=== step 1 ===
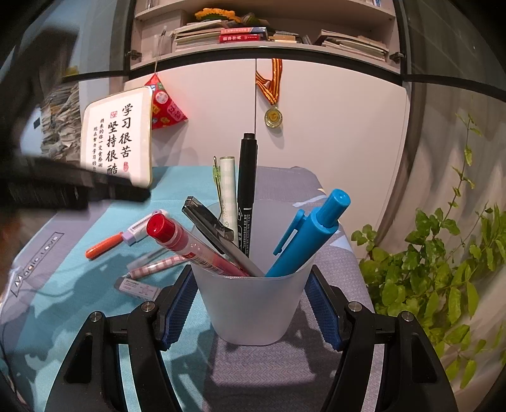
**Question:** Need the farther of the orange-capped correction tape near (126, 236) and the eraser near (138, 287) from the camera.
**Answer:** orange-capped correction tape

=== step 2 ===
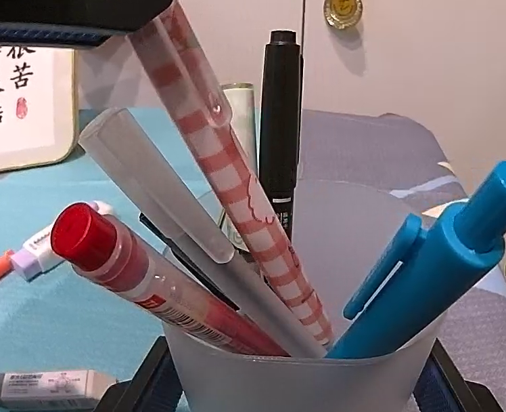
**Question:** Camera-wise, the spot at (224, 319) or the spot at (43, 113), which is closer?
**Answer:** spot at (224, 319)

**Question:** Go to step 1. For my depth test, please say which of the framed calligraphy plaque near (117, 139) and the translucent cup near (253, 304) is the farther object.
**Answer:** framed calligraphy plaque

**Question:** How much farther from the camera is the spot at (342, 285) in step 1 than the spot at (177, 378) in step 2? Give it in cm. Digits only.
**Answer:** 7.2

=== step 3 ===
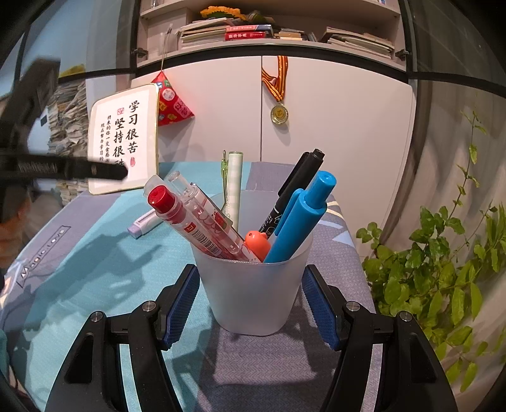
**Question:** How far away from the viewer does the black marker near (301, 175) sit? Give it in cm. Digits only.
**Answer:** 10.1

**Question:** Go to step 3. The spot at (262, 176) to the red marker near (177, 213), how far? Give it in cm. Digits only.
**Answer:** 34.1

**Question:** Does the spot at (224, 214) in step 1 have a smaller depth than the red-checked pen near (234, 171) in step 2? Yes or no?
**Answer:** no

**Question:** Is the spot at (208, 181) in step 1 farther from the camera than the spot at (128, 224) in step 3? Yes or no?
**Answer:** yes

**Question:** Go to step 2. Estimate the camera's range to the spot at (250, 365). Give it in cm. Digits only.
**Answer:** 7.8

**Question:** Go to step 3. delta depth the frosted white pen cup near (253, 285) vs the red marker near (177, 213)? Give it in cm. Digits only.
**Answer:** 2.9

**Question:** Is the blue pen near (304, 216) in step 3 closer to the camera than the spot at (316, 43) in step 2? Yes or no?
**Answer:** yes

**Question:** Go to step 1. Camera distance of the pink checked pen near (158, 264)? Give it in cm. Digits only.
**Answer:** 19.2

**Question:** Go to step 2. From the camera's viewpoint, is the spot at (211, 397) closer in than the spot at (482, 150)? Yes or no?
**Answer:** yes

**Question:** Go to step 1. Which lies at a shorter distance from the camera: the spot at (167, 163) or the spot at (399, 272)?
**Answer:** spot at (399, 272)

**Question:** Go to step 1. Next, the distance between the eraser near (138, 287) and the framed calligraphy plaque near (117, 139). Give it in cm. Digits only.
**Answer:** 32.8

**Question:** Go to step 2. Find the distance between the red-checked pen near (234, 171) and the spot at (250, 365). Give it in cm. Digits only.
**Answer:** 3.8

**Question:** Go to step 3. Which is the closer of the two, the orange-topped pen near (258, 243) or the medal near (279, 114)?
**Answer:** orange-topped pen

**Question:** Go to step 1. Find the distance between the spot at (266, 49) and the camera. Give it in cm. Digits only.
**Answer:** 43.7

